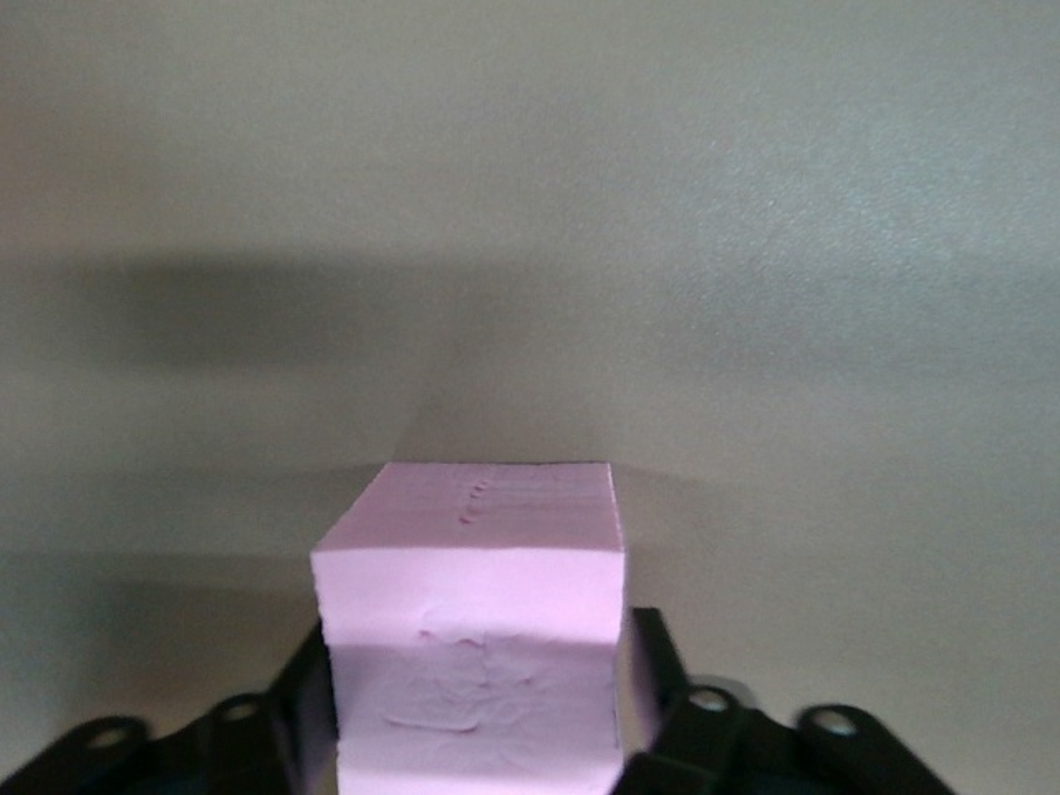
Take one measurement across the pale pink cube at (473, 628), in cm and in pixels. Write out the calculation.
Real size ≈ 6.0 cm
Edge pixels: (323, 628), (625, 628)
Size in the image = 625 - 323 = 302 px
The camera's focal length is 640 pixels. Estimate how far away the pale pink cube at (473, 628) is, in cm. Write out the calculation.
Distance = focal length × real size / size in the image = 640 × 6.0 / 302 = 12.7 cm
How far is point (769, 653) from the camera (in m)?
0.19
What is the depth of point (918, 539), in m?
0.18
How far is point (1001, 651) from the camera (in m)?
0.19
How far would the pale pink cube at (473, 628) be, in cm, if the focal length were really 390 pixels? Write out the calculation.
Distance = focal length × real size / size in the image = 390 × 6.0 / 302 = 7.7 cm
